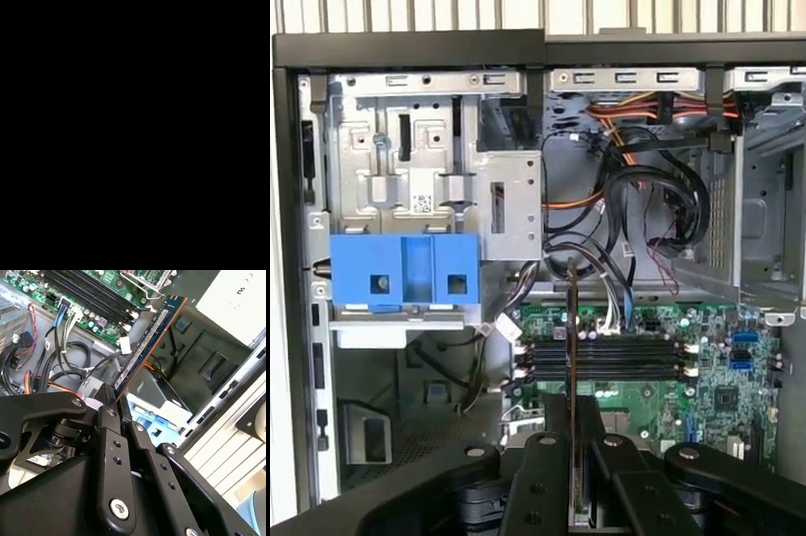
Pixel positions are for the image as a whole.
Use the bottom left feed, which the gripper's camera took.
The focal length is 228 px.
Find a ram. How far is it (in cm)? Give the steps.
Position in the image: (149, 345)
Edges: (115, 393), (177, 296)
Size in the image = sqrt((177 - 115)^2 + (393 - 296)^2) = 115 px
Physical size: about 6.9 cm
Depth = focal length * physical size / size in the image = 228 * 6.9 / 115 = 13.7 cm
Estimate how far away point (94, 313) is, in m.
0.34
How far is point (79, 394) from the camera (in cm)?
36.3
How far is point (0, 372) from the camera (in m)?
0.29
